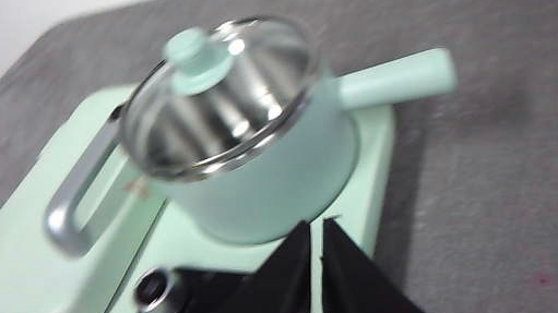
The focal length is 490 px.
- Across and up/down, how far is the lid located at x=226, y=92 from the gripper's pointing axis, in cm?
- The gripper should go 6.3 centimetres left and 3.7 centimetres down.
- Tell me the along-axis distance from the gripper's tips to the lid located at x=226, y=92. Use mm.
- About 229 millimetres.
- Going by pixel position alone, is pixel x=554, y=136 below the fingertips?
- No.
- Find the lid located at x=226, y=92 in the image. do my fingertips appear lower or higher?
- In the image, the fingertips appear lower than the lid located at x=226, y=92.
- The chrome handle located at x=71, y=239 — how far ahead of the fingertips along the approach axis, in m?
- 0.200 metres.
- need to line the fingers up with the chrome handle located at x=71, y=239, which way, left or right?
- Left, as far as I can tell.
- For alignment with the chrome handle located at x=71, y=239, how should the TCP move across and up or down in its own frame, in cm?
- It's 17.7 centimetres left and 14.0 centimetres down.
